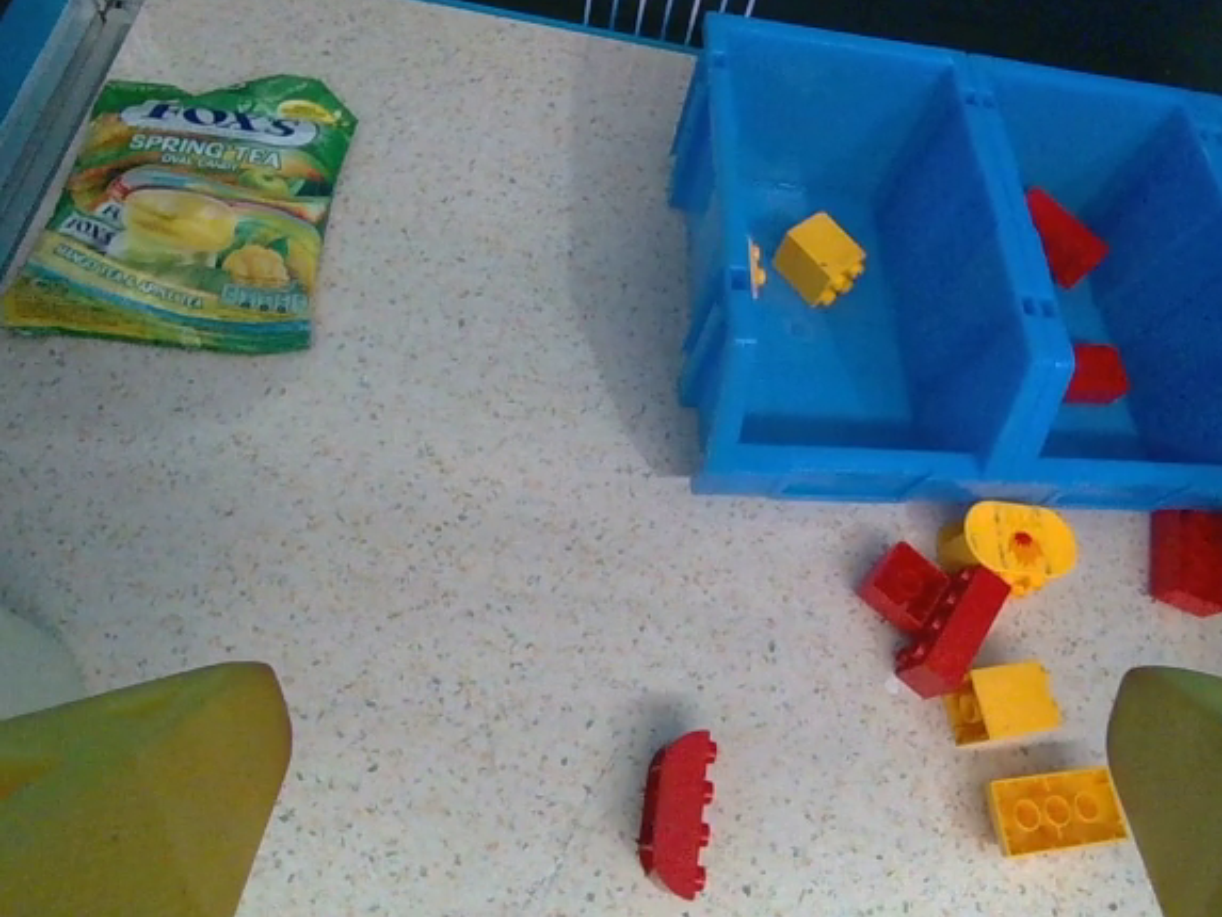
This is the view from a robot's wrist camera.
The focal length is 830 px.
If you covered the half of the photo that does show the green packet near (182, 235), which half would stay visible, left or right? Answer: Right
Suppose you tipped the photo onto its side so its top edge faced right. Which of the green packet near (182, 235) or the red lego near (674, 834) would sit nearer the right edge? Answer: The green packet
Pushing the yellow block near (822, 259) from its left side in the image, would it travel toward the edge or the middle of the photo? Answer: The edge
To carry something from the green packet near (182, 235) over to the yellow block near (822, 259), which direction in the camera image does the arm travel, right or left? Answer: Right
